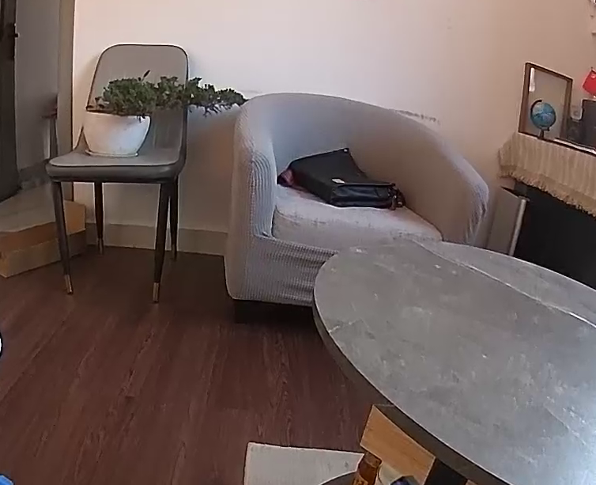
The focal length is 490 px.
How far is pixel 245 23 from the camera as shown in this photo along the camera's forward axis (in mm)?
1684

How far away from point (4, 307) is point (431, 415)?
143.6 centimetres

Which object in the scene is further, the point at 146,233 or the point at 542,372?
the point at 146,233

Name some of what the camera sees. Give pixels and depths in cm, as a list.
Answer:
- round grey marble table (540, 389): 31.2 cm
- plant (121, 152): 147.4 cm
- grey armchair (262, 248): 126.9 cm

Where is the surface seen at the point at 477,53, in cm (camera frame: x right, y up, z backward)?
(73.9, 77.2, -175.5)

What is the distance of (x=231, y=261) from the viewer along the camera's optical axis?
1.327m

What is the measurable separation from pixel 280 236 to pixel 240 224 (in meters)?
0.107

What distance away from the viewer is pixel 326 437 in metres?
0.986

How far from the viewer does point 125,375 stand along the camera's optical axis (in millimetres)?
1086

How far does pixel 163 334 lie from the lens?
1302 mm

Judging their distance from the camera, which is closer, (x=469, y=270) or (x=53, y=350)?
(x=469, y=270)

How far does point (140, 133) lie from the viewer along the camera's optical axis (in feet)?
4.873

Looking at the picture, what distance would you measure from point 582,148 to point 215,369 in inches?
52.79

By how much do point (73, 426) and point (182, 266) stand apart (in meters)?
0.964

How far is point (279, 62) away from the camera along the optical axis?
1.739m

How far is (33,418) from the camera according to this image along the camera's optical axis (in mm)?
869

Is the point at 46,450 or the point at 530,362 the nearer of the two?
the point at 530,362

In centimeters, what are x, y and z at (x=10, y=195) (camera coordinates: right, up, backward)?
(-170.9, 35.8, -258.8)
